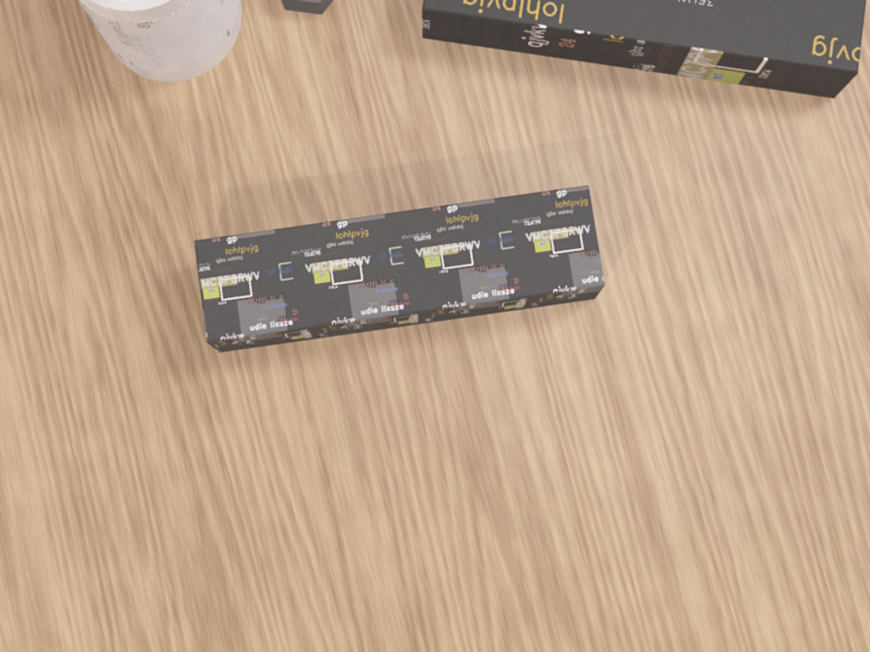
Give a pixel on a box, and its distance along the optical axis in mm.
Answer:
(398, 269), 669 mm

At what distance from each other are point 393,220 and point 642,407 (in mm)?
149

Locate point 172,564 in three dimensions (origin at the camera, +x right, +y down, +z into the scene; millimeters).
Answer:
(-123, 112, 692)

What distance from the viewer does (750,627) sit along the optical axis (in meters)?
0.69

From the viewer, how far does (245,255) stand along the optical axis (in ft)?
2.20

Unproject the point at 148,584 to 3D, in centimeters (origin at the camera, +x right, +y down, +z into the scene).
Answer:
(-13.4, 12.1, 69.1)

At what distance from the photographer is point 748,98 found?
72.4 centimetres

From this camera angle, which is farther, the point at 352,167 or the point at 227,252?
the point at 352,167

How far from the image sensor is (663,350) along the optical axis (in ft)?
2.32

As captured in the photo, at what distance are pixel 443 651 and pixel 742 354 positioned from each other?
0.20m

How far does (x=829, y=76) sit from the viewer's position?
2.275 feet

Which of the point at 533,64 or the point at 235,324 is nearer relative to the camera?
the point at 235,324

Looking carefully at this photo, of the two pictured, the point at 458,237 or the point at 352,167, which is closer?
the point at 458,237

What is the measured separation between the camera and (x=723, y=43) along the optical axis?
2.245ft

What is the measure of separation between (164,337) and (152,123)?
4.15 inches

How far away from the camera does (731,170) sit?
0.72 metres

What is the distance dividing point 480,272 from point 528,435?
0.09 m

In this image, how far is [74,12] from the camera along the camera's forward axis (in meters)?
0.73
